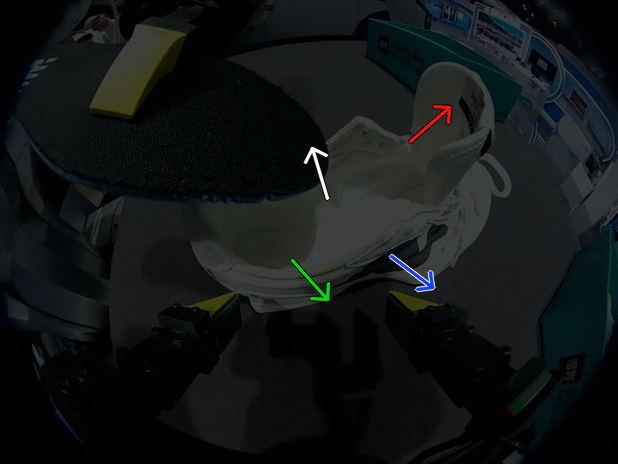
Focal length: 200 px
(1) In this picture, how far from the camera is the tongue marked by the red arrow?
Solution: roughly 0.080 m
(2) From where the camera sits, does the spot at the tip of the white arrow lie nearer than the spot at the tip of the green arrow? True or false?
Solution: true
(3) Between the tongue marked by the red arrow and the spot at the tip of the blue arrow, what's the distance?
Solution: roughly 0.165 m
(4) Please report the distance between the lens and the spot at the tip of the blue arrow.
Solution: roughly 0.174 m
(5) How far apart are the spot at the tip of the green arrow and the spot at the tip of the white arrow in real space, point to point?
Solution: roughly 0.134 m
